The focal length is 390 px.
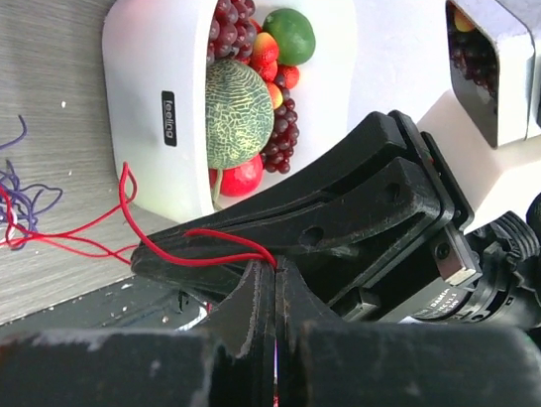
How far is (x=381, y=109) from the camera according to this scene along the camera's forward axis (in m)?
0.767

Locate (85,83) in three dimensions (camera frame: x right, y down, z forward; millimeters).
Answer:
(-172, -111, 368)

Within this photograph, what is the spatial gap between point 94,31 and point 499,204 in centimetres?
37.2

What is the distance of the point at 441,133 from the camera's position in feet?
0.513

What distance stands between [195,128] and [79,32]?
5.92 inches

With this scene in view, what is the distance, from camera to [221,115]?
389 mm

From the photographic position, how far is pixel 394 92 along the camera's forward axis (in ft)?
2.468

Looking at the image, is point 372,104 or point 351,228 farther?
point 372,104

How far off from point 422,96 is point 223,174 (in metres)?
0.450

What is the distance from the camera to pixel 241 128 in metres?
0.401

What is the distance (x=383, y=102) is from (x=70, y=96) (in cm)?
58.2

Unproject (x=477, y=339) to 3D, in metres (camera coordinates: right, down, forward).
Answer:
(0.018, 0.012, 0.032)

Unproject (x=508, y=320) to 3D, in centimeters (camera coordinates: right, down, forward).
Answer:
(11.8, 5.7, 18.5)

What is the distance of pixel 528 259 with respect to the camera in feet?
0.580

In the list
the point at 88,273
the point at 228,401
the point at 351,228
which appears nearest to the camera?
the point at 228,401

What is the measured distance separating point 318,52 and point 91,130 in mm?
345

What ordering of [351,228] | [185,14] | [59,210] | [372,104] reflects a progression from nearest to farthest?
[351,228]
[185,14]
[59,210]
[372,104]

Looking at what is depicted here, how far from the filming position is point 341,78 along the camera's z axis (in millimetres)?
588

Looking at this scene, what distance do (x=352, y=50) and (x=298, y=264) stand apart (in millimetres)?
487

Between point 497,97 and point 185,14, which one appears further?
point 185,14

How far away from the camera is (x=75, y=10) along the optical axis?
1.140 feet

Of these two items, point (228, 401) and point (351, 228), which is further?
point (351, 228)

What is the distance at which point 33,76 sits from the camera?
32.6 cm
